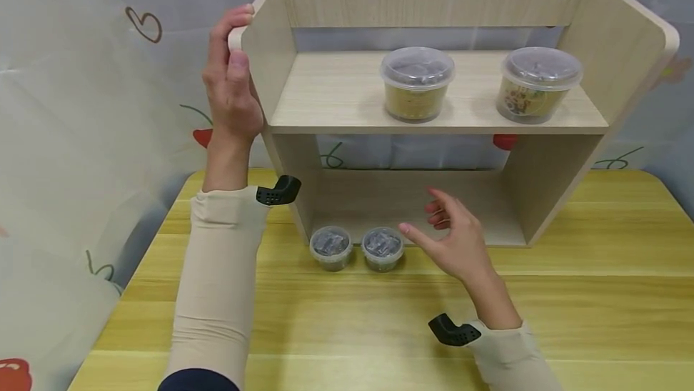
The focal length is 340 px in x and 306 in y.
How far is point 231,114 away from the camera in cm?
34.5

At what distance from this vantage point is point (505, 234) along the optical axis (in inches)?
23.29

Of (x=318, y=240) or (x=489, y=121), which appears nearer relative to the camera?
(x=489, y=121)

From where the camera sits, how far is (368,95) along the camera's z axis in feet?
1.407

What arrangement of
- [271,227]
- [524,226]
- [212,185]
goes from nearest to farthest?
[212,185] < [524,226] < [271,227]

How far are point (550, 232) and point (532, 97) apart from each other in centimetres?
36.2

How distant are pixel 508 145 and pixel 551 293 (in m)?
0.315

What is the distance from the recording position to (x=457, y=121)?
0.382 metres

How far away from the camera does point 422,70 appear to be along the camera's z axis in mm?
346

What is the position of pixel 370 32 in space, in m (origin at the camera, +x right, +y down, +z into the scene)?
(0.034, -0.258, 0.484)

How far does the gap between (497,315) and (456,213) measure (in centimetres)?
13.6

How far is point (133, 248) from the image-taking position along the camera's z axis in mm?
671

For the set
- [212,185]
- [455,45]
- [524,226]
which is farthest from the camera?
[524,226]

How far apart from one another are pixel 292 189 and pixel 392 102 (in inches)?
6.29

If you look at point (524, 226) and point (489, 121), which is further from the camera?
point (524, 226)

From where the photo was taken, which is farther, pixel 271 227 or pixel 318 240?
pixel 271 227

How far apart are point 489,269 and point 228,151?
0.329 meters

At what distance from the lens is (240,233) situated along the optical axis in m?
0.369

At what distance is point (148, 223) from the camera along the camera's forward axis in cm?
69.2

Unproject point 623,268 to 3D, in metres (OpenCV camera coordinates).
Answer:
(0.457, 0.134, 0.528)

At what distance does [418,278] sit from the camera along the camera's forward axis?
0.559m

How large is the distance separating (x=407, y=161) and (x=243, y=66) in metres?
0.460

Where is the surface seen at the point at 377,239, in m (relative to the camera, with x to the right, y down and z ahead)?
(0.050, 0.078, 0.549)
